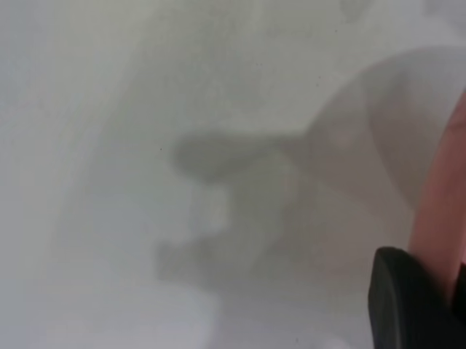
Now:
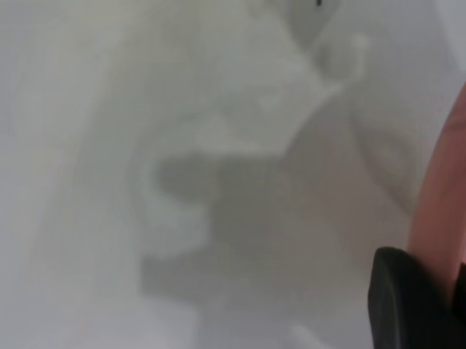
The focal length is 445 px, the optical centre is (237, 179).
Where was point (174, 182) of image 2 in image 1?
[212, 158]
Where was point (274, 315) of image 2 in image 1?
[311, 298]
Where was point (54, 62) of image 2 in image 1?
[92, 31]
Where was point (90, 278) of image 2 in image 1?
[126, 254]
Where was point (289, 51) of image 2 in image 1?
[337, 22]
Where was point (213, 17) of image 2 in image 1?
out of view
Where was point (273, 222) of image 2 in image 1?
[313, 204]
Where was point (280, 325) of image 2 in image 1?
[317, 309]
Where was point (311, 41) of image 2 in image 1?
[361, 13]
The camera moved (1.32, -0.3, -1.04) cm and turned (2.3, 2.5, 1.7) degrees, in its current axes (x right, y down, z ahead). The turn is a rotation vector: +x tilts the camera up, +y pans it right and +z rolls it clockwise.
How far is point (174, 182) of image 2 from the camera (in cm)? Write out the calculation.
Match in image 1: (212, 158)
Lens distortion: small
Corrected for the turn = (212, 158) rotated by (-2.3, -2.5, -1.7) degrees = (192, 177)
Parallax in x = 192 - 174 = 18 px
Pixels from centre = 192 - 237 = -45 px
Depth = (focal length · move right - pixels from centre · move ahead) / parallax = (445 · 1.32 - (-45) · (-1.04)) / 18 = (587.4 - 46.8) / 18 = 540.6 / 18 = 30.0 cm
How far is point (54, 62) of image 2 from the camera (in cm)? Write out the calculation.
Match in image 1: (92, 31)
Lens distortion: small
Corrected for the turn = (92, 31) rotated by (-2.3, -2.5, -1.7) degrees = (68, 53)
Parallax in x = 68 - 54 = 14 px
Pixels from centre = 68 - 237 = -169 px
Depth = (focal length · move right - pixels from centre · move ahead) / parallax = (445 · 1.32 - (-169) · (-1.04)) / 14 = (587.4 - 175.76) / 14 = 411.64 / 14 = 29.4 cm
